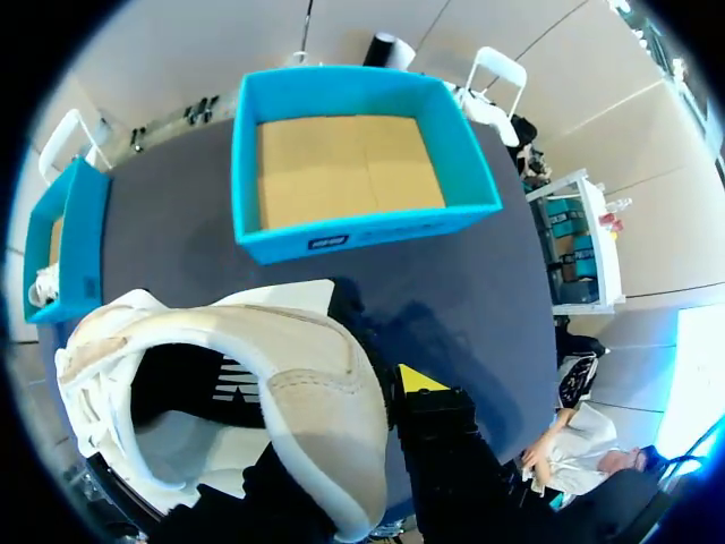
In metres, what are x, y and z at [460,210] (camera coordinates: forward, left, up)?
(0.305, -0.112, 0.094)

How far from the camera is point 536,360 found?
1.674 feet

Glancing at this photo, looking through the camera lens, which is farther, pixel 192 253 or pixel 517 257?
pixel 517 257

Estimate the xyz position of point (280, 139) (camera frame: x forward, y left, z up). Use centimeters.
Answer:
(37.1, 18.7, 26.4)

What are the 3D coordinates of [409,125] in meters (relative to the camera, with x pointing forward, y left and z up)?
(0.462, -0.071, 0.351)

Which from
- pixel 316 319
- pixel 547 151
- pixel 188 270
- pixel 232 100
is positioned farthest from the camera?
pixel 547 151

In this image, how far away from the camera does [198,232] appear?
1.046 ft

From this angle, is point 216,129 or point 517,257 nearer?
point 216,129

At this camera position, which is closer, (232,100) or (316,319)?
(316,319)

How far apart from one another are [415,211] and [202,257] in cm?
34.4

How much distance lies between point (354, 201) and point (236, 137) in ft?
0.753

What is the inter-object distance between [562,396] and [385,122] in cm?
151.1

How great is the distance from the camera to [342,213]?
0.394m

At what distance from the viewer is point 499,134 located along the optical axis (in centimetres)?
57.9

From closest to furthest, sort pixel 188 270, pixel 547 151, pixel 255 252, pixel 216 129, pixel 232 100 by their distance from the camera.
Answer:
pixel 255 252
pixel 188 270
pixel 216 129
pixel 232 100
pixel 547 151

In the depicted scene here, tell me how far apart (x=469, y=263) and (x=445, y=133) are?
0.891 ft

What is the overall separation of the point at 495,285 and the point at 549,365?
0.343 meters

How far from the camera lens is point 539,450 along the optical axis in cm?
66.1

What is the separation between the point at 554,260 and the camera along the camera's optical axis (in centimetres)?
119.0

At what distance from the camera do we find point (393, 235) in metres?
0.367

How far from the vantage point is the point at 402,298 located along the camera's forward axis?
1.357ft

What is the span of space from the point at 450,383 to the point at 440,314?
144 mm

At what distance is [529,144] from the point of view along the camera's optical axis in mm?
1309
